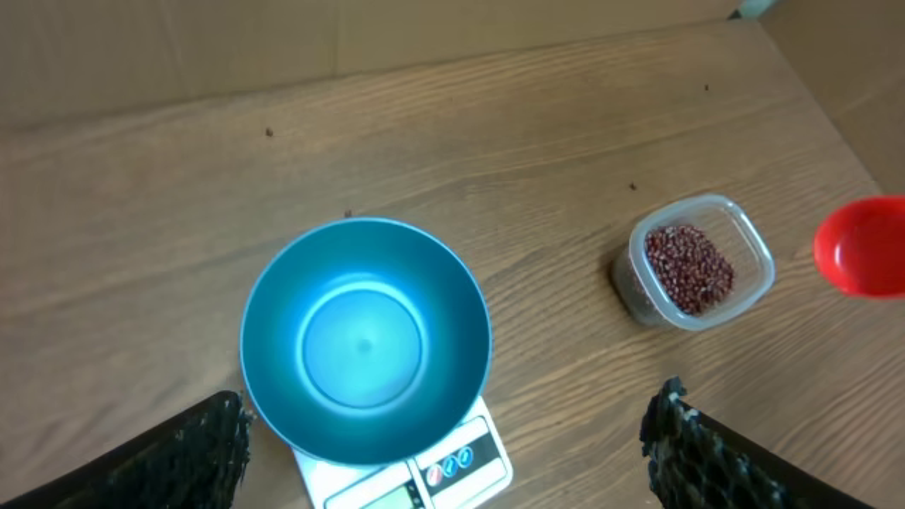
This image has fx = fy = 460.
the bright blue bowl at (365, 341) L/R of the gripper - Left.
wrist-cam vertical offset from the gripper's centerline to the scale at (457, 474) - Down 248 mm.
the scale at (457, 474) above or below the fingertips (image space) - Below.
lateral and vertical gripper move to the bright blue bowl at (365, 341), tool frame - Left 70 mm and down 150 mm.
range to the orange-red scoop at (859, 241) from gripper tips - 328 mm.
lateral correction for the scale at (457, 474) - Right 3 mm.
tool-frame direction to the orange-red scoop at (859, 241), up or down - Down.
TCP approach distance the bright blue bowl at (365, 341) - 227 mm.
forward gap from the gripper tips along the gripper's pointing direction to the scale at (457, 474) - 183 mm.
